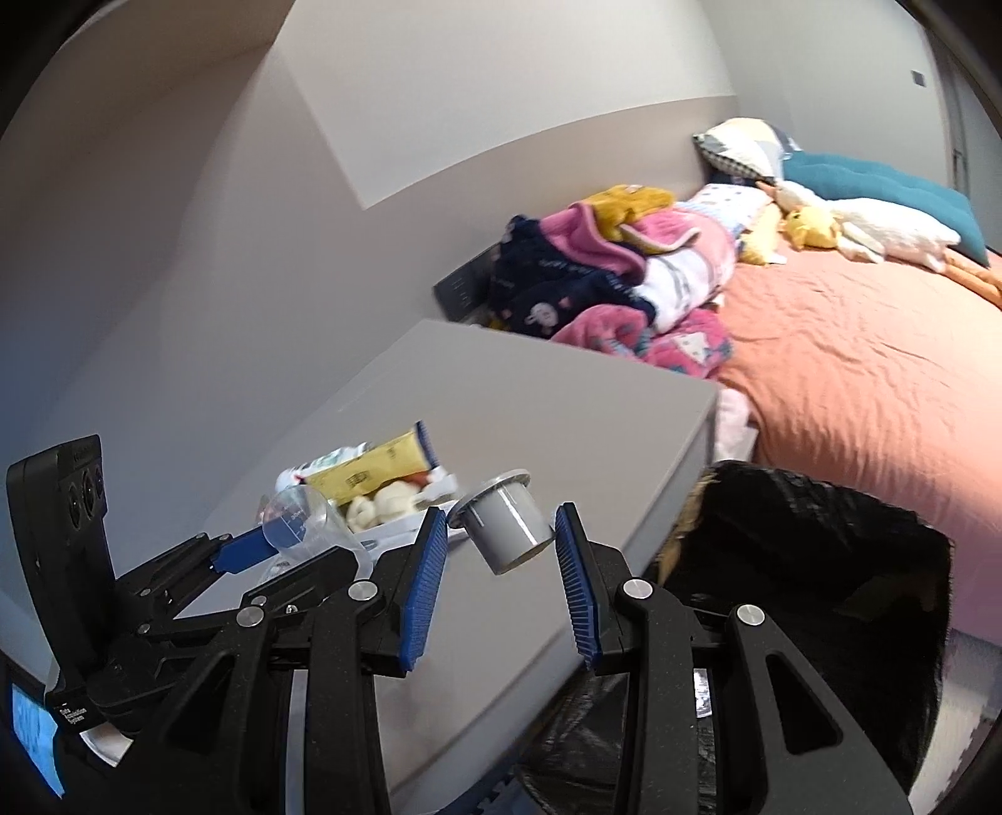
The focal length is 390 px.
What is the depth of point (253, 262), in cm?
42.0
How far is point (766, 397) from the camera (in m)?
0.595
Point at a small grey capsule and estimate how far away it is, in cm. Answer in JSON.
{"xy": [505, 528], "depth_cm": 10.5}
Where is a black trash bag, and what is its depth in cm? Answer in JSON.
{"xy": [813, 565], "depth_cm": 30.8}
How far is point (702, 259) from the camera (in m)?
0.680
